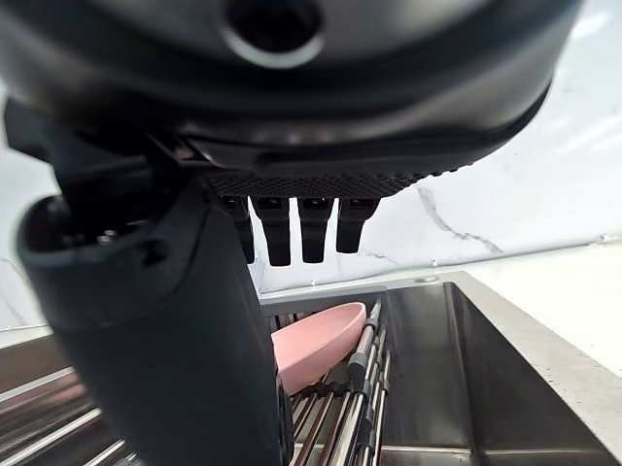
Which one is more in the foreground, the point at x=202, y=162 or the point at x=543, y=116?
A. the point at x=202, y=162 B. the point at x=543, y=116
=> A. the point at x=202, y=162
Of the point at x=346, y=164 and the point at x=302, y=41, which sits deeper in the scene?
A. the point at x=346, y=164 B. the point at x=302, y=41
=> A. the point at x=346, y=164
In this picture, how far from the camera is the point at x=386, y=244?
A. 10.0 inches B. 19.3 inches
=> B. 19.3 inches
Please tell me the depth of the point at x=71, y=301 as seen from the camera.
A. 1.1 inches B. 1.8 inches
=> B. 1.8 inches
